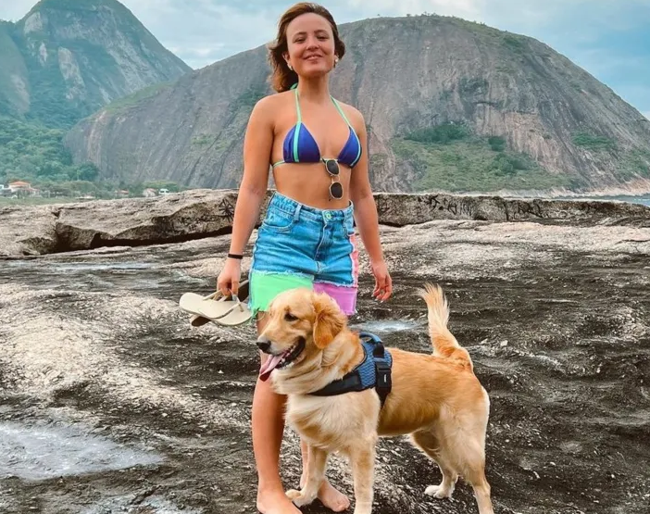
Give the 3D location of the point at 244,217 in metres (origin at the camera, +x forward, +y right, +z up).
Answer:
(4.01, -0.46, 0.23)

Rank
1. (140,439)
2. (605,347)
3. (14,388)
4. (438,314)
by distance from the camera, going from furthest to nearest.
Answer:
1. (605,347)
2. (14,388)
3. (140,439)
4. (438,314)

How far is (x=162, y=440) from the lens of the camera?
5.29 metres

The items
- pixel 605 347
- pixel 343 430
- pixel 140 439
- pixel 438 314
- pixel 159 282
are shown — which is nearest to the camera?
pixel 343 430

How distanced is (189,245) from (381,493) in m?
14.2

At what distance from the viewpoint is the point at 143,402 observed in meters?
6.12

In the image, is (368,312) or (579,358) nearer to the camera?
(579,358)

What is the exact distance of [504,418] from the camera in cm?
611

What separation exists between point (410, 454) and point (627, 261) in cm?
902

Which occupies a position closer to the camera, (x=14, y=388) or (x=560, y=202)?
(x=14, y=388)

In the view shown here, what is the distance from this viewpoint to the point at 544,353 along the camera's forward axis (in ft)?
26.0

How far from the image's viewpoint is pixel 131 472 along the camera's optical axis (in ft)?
15.4

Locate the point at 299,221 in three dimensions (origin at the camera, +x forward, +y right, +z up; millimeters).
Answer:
(3832, -139, 193)

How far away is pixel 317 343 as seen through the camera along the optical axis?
3333 millimetres

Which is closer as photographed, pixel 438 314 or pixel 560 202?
pixel 438 314

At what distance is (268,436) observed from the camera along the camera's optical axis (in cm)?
388

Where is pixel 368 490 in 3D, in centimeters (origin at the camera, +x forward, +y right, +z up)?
(366, 22, -119)

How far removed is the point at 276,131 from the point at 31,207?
18377 mm

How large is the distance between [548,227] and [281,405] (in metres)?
13.4

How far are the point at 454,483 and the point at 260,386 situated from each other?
1397 mm

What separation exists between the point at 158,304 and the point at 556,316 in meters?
5.33

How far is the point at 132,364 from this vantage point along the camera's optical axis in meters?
7.19

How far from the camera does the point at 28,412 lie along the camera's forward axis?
6000 mm
